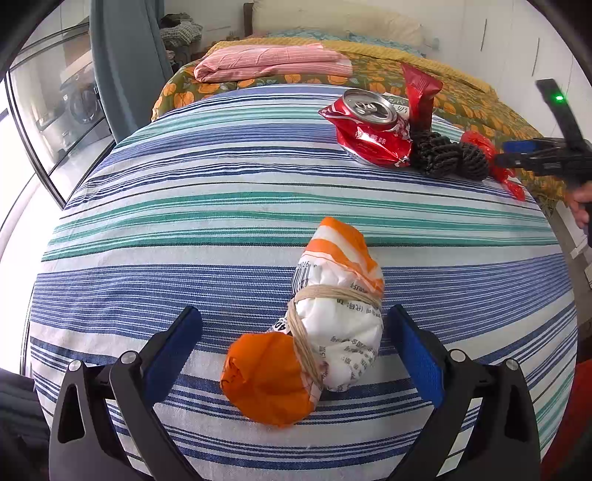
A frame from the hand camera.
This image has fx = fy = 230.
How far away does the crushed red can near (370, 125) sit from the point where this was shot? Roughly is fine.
17 cm
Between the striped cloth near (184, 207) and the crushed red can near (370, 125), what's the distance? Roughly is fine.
17 cm
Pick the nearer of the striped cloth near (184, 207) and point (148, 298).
point (148, 298)
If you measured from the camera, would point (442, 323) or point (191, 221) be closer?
point (442, 323)
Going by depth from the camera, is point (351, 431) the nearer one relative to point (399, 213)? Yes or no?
yes
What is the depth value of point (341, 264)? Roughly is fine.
9 cm
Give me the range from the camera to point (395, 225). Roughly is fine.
15 cm
